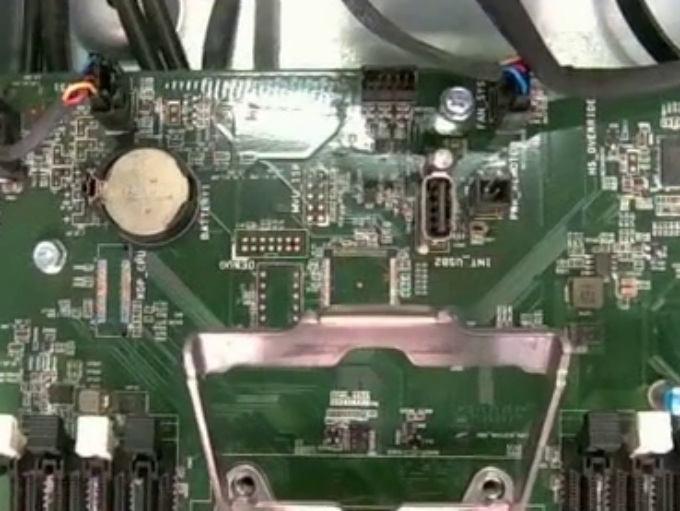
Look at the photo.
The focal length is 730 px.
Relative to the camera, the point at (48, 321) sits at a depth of 16.8 centimetres.
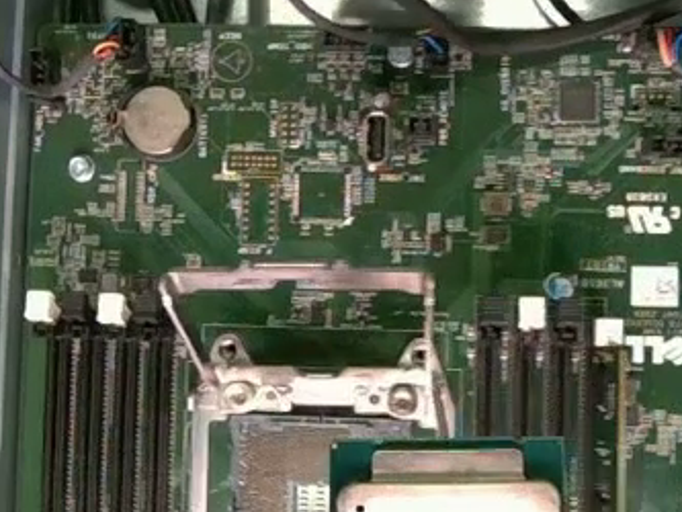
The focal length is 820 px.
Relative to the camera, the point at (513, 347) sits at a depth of 22.7 centimetres.
